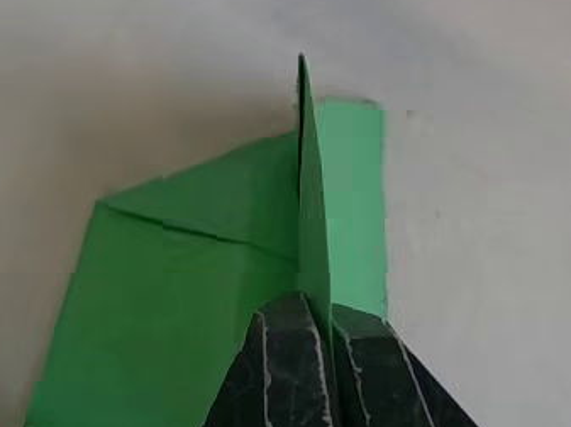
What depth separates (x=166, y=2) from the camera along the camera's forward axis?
0.175 m

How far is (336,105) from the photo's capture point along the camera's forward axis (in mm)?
181

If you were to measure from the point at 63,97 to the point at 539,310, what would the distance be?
0.130 m

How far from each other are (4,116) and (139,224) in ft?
0.117

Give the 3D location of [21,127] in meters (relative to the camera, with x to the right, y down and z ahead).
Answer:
(-0.054, -0.017, 0.134)

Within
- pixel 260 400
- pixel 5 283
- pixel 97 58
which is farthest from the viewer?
pixel 97 58

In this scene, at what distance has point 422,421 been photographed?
6.6cm

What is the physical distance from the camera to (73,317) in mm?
117

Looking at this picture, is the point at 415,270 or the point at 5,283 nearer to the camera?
the point at 5,283

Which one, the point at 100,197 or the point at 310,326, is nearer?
the point at 310,326

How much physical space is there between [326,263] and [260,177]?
0.063 meters

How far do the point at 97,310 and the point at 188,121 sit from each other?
5.5 cm

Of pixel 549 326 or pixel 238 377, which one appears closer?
pixel 238 377

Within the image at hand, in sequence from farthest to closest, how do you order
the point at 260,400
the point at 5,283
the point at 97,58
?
the point at 97,58 → the point at 5,283 → the point at 260,400

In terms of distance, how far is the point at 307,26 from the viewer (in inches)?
7.69

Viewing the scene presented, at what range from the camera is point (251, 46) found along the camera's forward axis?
0.181m

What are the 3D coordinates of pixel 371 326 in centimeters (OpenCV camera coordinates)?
(1.0, 1.4, 8.0)

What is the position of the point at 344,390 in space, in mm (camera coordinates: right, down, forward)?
(6, 19, 70)

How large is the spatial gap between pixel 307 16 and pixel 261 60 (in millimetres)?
28

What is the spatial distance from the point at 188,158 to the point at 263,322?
77 millimetres

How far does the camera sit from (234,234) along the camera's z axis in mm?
138

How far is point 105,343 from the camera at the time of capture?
11.6 centimetres

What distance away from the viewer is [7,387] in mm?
107
